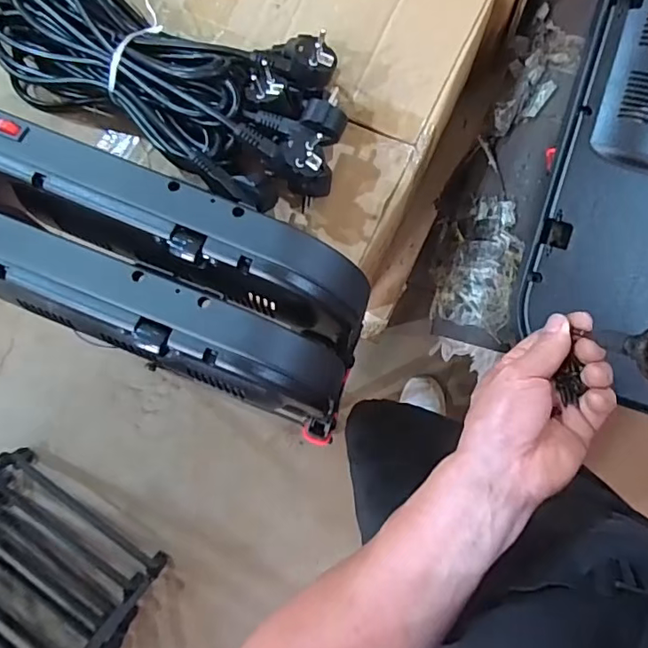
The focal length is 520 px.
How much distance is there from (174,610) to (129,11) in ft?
4.71

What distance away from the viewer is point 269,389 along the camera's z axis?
384 millimetres

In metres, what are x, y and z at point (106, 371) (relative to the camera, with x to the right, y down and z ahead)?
(-0.563, 0.113, 1.444)

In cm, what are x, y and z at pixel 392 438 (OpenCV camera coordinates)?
(9.9, 15.3, 74.6)

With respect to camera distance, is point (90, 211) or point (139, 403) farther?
point (139, 403)

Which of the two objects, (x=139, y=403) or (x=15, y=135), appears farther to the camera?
(x=139, y=403)

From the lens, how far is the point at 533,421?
0.37 meters

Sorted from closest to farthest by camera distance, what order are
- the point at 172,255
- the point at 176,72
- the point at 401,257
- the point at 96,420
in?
the point at 172,255, the point at 176,72, the point at 401,257, the point at 96,420

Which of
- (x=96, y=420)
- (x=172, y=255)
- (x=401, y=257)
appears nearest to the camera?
(x=172, y=255)

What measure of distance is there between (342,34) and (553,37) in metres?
0.22

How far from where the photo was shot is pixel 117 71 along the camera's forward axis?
42.0cm

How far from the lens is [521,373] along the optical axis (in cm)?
38.1

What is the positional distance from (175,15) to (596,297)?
1.545ft

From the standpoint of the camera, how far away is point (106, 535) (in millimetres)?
1470

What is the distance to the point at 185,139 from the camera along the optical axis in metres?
0.42

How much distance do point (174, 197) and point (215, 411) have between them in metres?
1.16

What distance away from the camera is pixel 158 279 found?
0.37 m

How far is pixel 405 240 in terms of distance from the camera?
0.70m

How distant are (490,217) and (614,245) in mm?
116

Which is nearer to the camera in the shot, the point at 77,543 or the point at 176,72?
the point at 176,72

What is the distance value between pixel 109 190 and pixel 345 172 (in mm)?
196

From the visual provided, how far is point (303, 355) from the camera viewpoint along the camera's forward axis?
38.7 cm

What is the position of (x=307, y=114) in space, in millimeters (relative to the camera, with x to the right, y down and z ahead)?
(-12, -171, 407)
